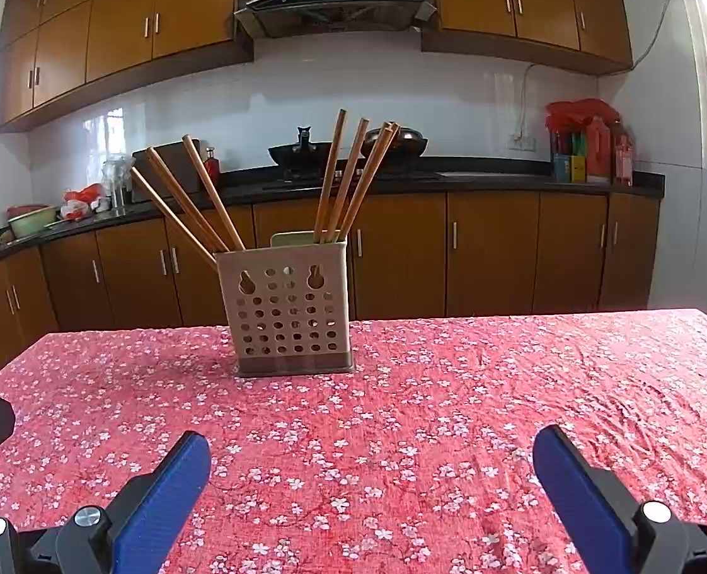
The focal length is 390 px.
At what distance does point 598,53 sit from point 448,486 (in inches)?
86.66

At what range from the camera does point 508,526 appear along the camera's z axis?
20.7 centimetres

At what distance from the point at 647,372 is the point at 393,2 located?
173.2 centimetres

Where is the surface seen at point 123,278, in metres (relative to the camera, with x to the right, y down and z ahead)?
(-1.033, -0.057, 1.537)

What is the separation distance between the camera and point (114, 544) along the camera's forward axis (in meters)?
0.055

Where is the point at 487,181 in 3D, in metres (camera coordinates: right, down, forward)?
(0.539, -0.437, 1.486)

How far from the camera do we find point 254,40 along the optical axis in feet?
5.798

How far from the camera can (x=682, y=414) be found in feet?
0.903

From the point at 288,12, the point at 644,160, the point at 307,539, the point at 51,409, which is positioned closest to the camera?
the point at 307,539

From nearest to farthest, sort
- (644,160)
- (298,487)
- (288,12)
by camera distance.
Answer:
(298,487)
(288,12)
(644,160)

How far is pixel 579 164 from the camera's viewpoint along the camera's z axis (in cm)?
176.2

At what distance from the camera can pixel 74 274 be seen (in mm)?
1516

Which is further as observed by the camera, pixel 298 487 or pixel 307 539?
pixel 298 487

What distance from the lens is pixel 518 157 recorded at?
199.8cm

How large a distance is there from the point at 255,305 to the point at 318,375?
0.103m

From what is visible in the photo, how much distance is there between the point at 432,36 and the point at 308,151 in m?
0.870

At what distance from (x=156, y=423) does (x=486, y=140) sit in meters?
2.105

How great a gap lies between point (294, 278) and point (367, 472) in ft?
0.654

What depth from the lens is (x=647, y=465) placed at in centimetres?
22.6

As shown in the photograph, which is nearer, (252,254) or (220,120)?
(252,254)

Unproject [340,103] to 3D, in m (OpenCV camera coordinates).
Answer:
(-0.076, -0.972, 1.902)

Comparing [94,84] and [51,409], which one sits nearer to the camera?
[51,409]

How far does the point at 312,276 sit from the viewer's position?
1.285 feet
